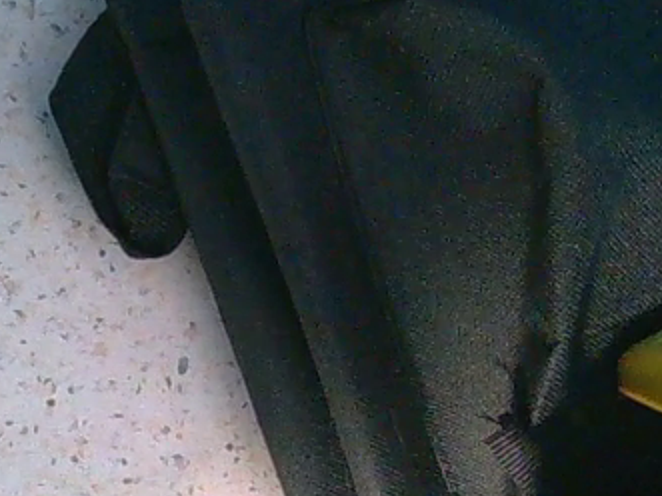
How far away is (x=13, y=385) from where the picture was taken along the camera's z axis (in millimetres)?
203

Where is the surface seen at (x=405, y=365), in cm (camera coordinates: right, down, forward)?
(1.8, 3.0, 20.0)

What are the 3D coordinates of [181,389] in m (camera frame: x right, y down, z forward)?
(-0.045, 0.043, 0.229)

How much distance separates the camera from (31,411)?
0.671 feet

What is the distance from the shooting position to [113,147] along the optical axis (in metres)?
0.205

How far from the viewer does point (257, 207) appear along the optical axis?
191 millimetres

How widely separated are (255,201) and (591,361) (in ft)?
0.291

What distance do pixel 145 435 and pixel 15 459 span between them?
0.125ft

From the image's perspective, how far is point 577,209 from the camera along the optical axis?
182mm

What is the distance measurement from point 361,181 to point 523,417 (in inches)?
2.71

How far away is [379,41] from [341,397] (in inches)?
3.38

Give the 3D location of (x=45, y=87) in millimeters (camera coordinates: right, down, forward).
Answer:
(-82, -47, 220)

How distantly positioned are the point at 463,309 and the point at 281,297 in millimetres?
44

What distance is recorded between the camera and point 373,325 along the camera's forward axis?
19.6 centimetres

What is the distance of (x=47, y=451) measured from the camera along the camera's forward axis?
20.5 cm

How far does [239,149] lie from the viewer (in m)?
0.182

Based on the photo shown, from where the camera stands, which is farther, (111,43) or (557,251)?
(111,43)

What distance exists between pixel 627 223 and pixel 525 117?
36mm

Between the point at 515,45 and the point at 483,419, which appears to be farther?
the point at 483,419

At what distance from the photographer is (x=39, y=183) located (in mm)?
215
